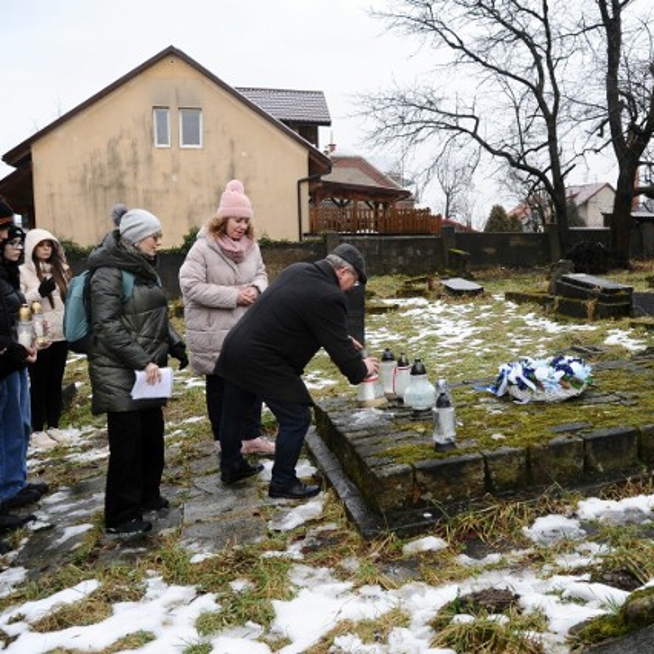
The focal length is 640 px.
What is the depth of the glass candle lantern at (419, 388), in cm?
450.4
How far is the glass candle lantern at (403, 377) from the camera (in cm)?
485.2
